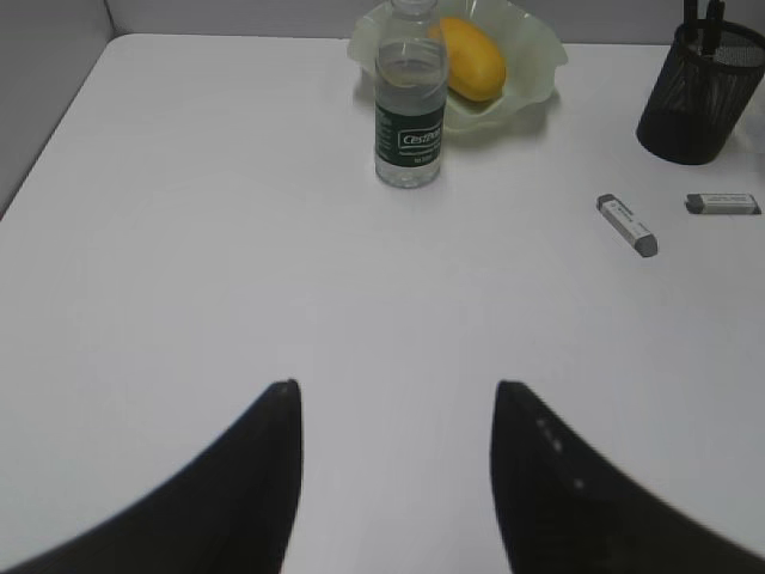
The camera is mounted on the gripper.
> Looking at this frame, how far are the fingertips from the bottle at [412, 65] in cm?
~37.0 centimetres
> Looking at this frame, how far are the fingertips from the eraser at [619, 215] in cm?
~42.3 centimetres
